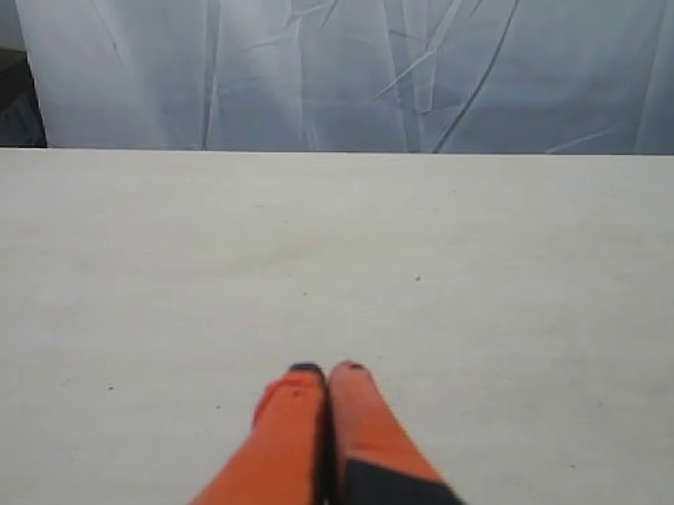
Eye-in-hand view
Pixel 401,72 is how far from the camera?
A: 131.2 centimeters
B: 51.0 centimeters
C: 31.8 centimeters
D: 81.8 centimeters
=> D
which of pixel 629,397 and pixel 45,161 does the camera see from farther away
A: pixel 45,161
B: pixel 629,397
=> A
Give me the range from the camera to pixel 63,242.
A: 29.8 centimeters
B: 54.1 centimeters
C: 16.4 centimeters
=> B
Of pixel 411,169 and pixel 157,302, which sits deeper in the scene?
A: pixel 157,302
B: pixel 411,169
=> B
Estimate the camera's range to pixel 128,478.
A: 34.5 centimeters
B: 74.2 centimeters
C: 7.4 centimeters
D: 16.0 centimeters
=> A
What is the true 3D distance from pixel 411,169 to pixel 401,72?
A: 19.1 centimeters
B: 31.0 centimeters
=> A
